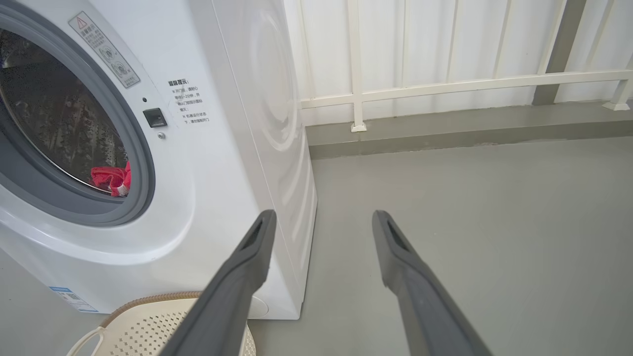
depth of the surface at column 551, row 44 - 34.7 inches
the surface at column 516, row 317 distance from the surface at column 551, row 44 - 40.6 inches
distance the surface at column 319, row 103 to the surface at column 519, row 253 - 32.9 inches
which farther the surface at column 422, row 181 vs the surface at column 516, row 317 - the surface at column 422, row 181
